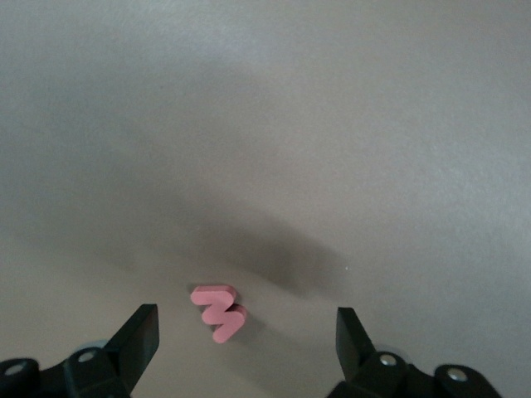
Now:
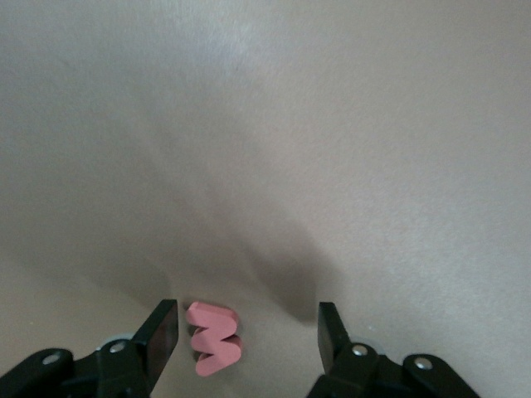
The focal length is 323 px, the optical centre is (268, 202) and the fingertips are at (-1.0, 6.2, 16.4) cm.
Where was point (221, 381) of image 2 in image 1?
[234, 343]
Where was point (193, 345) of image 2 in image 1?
[204, 319]
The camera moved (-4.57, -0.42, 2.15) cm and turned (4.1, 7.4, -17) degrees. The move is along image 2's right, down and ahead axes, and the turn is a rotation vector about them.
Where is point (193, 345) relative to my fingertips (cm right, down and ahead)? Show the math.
Match in image 1: (204, 319)
Lens distortion: small
Without the rotation = (204, 319) rotated by (-4.1, -7.4, 17) degrees = (120, 319)
Parallax in x = 120 − 193 = -73 px
Pixels from centre = 120 − 268 = -148 px
Depth = (focal length × move right − pixels from centre × move ahead) ÷ parallax = (323 × (-4.57) − (-148) × 2.15) ÷ (-73) = (-1476.11 − (-318.2)) ÷ (-73) = -1157.91 ÷ (-73) = 15.9 cm
Right of the camera = (x − centre x) × depth ÷ focal length = (193 − 268) × 15.9 ÷ 323 = -3.7 cm
Down from the camera = (y − centre y) × depth ÷ focal length = (345 − 202) × 15.9 ÷ 323 = 7.0 cm
From the fingertips = (right, down, depth) − fingertips = (-3.7, 7.0, 15.9) − (-1.0, 6.2, 16.4) = (-2.7, 0.8, -0.5) cm
Is that point where the fingertips would close? maybe
